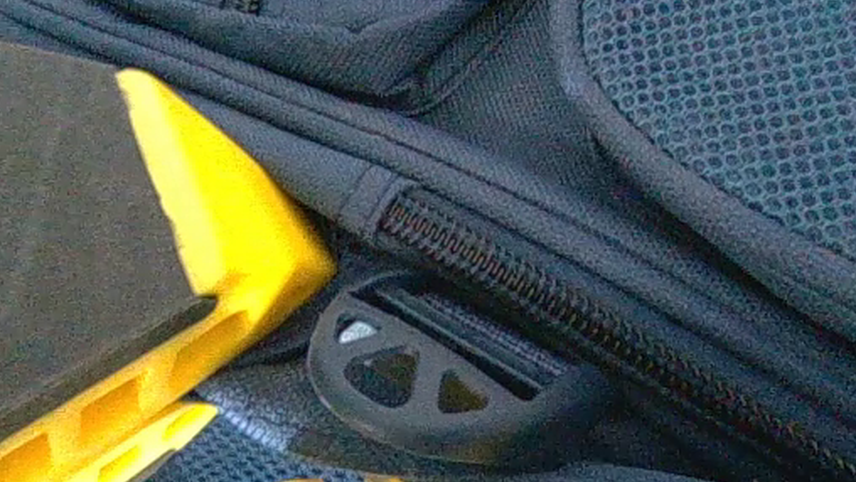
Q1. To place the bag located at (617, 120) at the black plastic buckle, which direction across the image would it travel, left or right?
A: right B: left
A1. B: left

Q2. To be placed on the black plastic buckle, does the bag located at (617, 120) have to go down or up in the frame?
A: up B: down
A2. B: down

